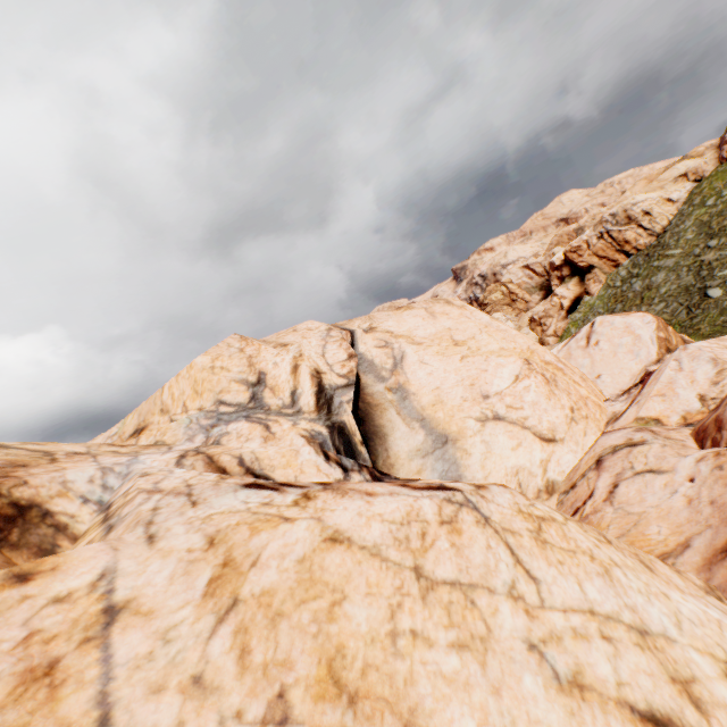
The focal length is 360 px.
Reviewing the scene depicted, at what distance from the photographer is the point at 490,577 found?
4.22 metres

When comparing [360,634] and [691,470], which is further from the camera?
[691,470]

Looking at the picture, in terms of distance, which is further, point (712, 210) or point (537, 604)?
point (712, 210)

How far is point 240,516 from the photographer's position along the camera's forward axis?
172 inches

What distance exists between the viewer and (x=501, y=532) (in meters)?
4.95

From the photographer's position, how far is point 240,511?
14.7ft

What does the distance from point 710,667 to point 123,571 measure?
616 cm

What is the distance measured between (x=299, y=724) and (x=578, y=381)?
13.3 metres

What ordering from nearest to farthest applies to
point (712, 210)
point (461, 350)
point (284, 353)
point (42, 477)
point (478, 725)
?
point (478, 725), point (42, 477), point (284, 353), point (461, 350), point (712, 210)

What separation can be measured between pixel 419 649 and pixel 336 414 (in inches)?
229

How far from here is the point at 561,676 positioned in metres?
3.48

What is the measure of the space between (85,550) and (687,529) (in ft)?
28.9

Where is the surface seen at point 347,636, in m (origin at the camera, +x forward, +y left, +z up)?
(3.29, 0.15, -2.47)

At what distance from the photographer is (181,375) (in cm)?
951

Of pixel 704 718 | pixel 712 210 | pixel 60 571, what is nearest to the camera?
pixel 60 571

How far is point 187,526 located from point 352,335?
925cm

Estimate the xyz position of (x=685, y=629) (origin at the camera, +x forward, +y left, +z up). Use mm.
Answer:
(4234, -3751, -3103)

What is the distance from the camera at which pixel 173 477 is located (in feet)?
18.0

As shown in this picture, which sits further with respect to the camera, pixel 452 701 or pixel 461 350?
pixel 461 350

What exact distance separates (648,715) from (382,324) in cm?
1192

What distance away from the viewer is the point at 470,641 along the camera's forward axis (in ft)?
11.6

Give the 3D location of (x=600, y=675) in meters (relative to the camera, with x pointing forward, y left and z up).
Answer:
(3.57, -2.33, -3.07)

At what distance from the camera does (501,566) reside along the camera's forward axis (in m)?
4.40
